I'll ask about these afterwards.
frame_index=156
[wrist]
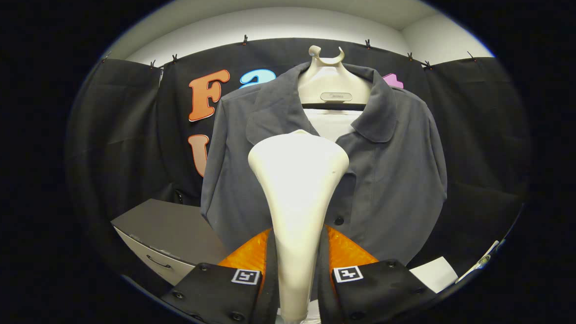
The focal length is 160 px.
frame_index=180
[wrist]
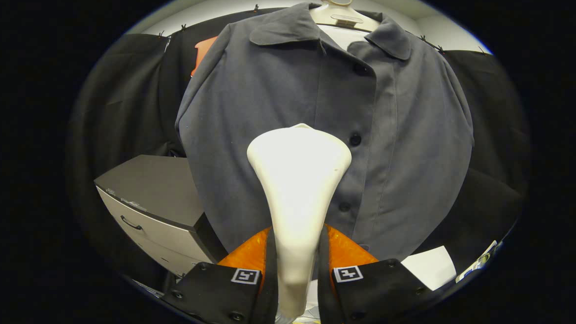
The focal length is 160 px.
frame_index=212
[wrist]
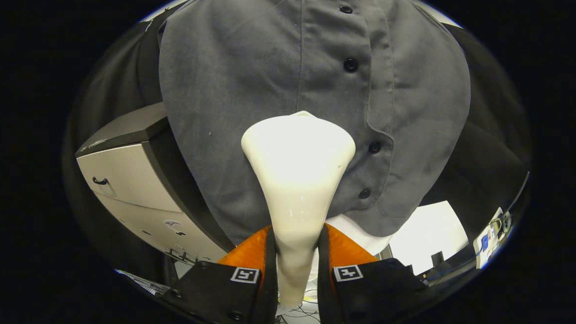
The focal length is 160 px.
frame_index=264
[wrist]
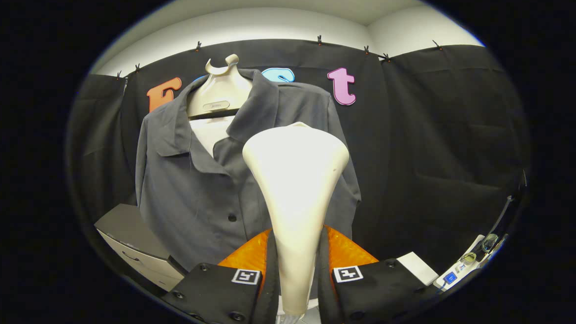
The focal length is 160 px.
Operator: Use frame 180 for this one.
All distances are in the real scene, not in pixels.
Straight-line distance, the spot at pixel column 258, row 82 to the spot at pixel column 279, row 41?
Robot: The distance is about 7.6 centimeters.
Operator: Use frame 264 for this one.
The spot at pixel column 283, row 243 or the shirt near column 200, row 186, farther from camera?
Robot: The shirt near column 200, row 186 is the farther one.
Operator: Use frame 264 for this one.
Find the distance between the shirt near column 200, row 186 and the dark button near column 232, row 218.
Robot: The distance is about 8.5 centimeters.
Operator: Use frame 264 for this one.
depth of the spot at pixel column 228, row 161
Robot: The spot at pixel column 228, row 161 sits about 25.1 centimeters away.
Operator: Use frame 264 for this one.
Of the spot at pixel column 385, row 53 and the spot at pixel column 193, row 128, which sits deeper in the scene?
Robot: The spot at pixel column 385, row 53 is farther.
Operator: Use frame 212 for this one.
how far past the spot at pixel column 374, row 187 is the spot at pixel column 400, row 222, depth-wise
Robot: Depth difference is 3.2 centimeters.
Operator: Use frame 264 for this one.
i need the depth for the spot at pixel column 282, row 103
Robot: The camera is 26.4 centimeters from the spot at pixel column 282, row 103.
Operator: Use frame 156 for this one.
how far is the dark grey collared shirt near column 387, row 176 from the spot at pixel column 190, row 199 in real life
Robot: It's about 123.6 centimeters.
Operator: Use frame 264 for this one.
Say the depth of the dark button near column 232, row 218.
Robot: 25.2 centimeters or so.
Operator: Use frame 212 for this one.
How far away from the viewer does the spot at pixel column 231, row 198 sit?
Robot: Maybe 19.2 centimeters.
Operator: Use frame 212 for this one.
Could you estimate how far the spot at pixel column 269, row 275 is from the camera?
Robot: Roughly 6.9 centimeters from the viewpoint.
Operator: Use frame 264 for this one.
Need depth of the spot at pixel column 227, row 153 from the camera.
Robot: Looks like 25.0 centimeters.
